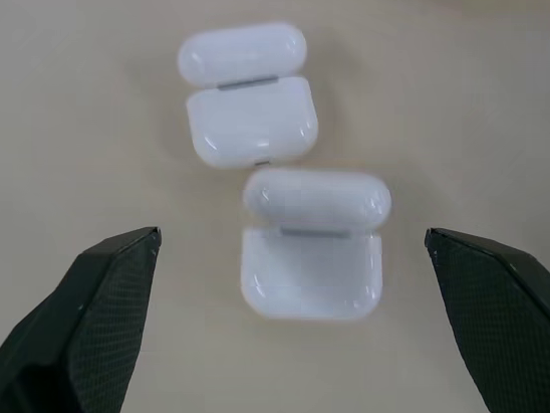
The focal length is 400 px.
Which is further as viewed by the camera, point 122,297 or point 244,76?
point 244,76

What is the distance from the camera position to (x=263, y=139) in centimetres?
15.3

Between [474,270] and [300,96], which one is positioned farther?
[300,96]

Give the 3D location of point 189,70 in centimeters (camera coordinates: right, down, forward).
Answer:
(-3.5, -5.5, 16.2)

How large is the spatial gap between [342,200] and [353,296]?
0.111ft

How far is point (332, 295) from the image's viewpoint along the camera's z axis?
0.131 m

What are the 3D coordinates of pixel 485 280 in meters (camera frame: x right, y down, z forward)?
(0.041, 0.014, 0.077)

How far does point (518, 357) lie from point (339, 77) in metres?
0.129

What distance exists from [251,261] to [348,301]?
1.36 inches

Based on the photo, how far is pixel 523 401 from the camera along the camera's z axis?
6.6cm

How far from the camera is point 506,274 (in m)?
0.072

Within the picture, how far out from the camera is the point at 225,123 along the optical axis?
155mm

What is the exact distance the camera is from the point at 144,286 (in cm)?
8.7

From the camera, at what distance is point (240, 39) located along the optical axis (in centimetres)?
14.8

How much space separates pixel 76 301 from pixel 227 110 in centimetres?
10.8

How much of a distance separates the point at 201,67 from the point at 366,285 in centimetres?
10.6

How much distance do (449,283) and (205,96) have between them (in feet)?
0.374

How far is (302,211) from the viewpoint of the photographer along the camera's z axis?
0.141 metres

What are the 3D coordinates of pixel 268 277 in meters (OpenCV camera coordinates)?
(-0.002, 0.024, 0.133)

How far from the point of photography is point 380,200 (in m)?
0.140

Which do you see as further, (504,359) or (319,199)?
(319,199)
